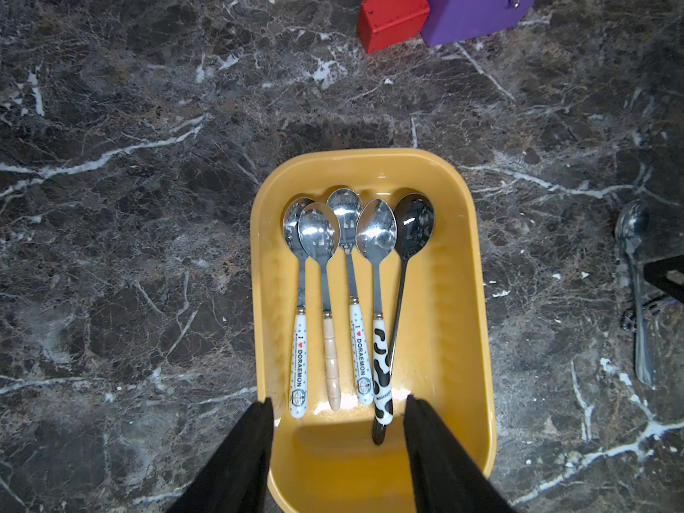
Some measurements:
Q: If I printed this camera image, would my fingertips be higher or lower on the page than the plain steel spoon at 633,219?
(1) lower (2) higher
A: 1
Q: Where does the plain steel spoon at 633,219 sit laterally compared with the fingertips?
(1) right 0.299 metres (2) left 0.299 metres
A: 1
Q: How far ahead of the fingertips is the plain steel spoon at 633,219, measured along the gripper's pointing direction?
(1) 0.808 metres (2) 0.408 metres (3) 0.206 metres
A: 3
